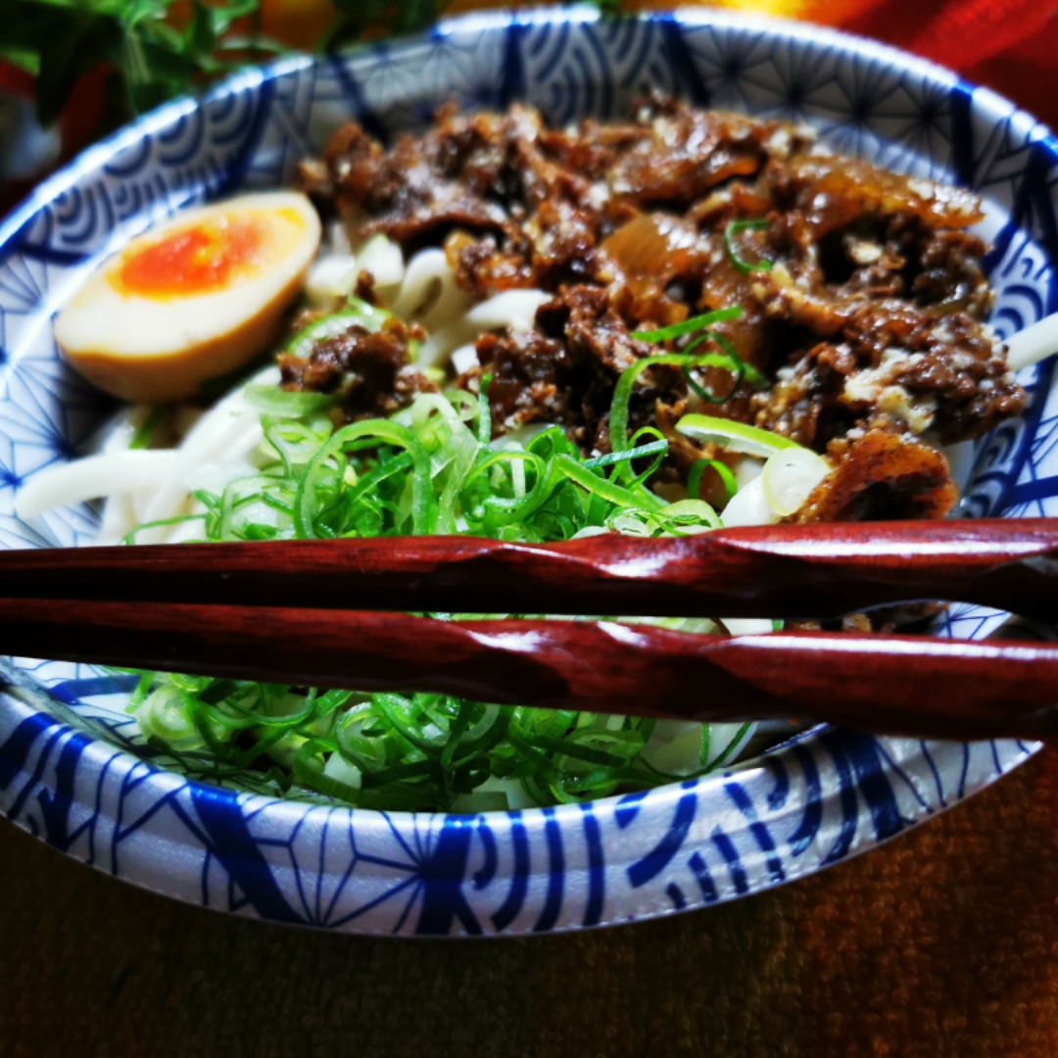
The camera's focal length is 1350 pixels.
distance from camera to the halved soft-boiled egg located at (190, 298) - 0.247 metres
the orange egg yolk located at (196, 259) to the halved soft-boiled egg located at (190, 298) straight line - 0.009 metres
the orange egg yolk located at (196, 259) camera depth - 0.252 metres
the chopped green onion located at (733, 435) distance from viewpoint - 0.211 metres
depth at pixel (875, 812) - 0.177 metres
